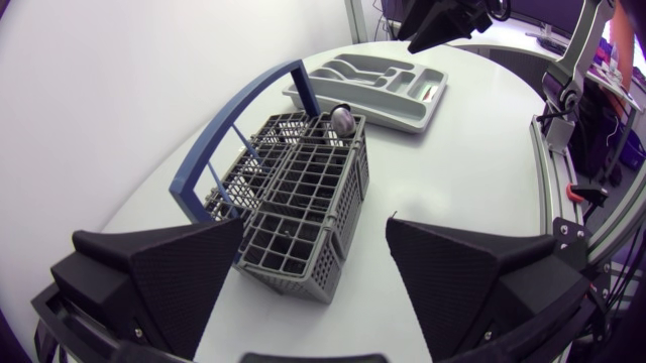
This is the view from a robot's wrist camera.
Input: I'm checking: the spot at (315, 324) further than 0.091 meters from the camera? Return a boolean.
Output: true
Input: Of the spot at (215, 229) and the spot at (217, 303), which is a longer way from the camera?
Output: the spot at (217, 303)
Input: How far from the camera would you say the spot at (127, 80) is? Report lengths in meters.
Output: 0.440 meters
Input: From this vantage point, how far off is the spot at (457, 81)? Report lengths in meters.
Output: 0.526 meters
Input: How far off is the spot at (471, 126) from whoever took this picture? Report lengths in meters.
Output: 0.389 meters
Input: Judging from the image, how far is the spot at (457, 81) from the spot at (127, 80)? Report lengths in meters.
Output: 0.920 meters
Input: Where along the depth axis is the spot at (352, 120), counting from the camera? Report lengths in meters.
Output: 0.253 meters
